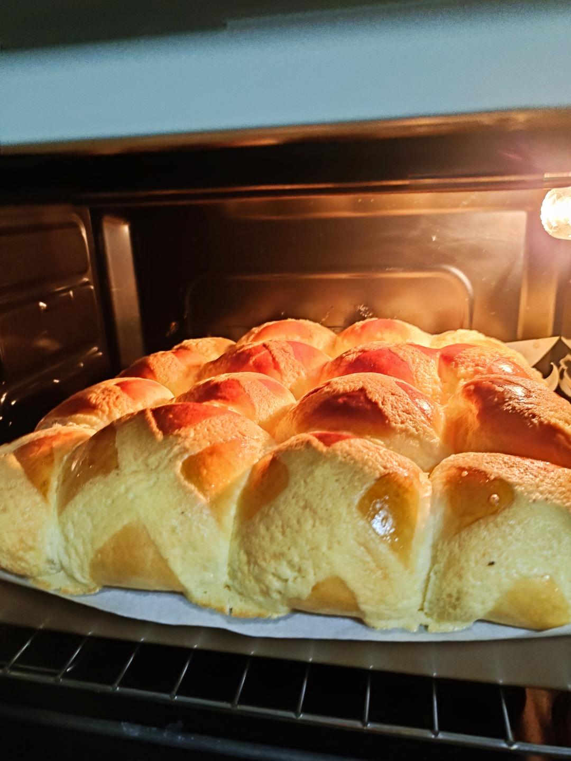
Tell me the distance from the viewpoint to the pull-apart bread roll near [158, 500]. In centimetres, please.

~29.0cm.

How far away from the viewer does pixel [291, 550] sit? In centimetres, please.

~27.5cm.

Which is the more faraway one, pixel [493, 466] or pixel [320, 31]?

Pixel [493, 466].

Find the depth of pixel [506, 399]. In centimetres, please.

~31.8cm.

